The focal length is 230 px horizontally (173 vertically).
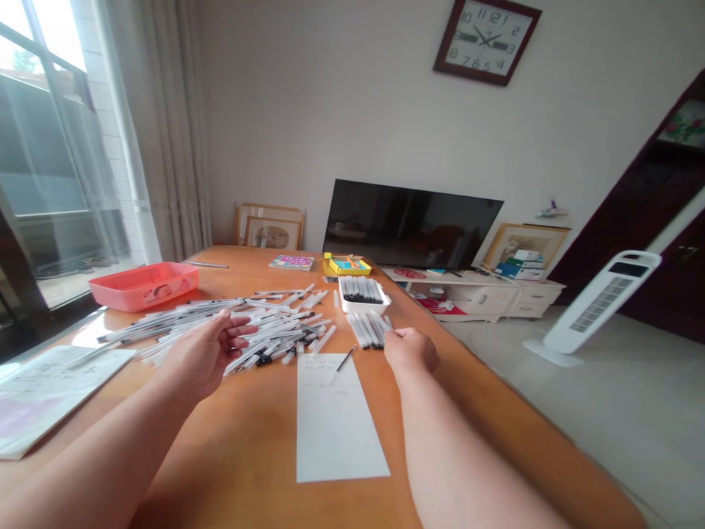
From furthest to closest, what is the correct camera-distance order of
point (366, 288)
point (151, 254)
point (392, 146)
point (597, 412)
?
point (597, 412) > point (392, 146) > point (151, 254) > point (366, 288)

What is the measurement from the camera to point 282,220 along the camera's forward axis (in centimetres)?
173.1

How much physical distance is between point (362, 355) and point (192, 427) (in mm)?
295

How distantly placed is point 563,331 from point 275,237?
7.585 feet

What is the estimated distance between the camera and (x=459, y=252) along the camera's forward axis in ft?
9.769

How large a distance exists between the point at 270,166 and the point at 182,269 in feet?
4.502

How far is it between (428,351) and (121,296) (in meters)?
0.621

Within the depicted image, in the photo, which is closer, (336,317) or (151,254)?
(336,317)

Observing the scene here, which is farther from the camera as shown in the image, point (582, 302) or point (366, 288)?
point (582, 302)

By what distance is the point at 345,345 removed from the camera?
0.467 meters

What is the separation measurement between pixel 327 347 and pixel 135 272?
563 mm

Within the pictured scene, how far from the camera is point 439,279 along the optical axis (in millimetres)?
1989

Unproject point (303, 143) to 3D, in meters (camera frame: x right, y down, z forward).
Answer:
(-0.338, -1.064, 1.578)

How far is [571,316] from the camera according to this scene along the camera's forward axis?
6.237 ft

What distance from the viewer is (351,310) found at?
605 mm

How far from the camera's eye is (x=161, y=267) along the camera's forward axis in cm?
61.1

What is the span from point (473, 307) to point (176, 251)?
2.278m

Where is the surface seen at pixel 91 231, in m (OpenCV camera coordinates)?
(-1.294, -0.216, 1.030)

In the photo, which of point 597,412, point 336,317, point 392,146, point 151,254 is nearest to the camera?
point 336,317

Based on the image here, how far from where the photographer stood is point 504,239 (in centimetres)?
250.5

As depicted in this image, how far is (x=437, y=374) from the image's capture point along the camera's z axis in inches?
16.92

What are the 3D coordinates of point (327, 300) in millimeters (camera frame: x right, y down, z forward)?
(-74, 142, 670)
